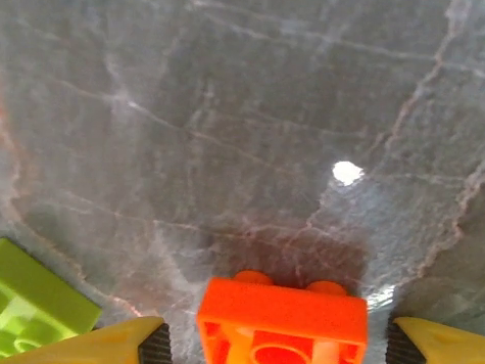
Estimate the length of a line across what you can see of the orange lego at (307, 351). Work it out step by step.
True size ≈ 3.2 cm
Opposite edges: (204, 351), (364, 351)
Size in pixels = 364 − 204 = 160 px
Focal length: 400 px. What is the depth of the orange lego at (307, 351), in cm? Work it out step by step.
Depth = focal length × true size / size in pixels = 400 × 3.2 / 160 = 8.0 cm
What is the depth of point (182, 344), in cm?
11.2
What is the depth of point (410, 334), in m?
0.079
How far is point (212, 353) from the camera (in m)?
0.084
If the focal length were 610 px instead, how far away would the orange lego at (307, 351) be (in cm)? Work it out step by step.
Depth = focal length × true size / size in pixels = 610 × 3.2 / 160 = 12.2 cm
